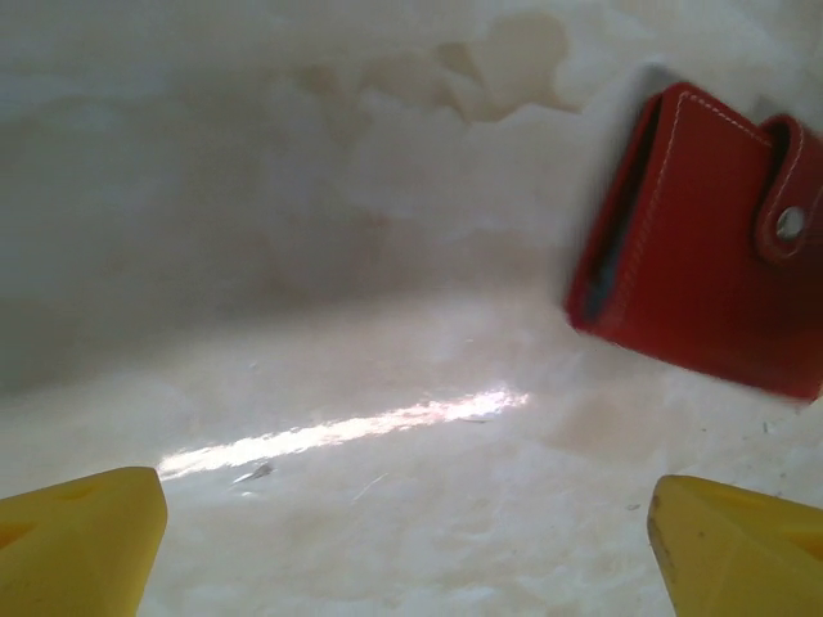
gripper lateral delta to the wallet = Right by 8.7 cm
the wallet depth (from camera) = 15.1 cm
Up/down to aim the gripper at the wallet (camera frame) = Up
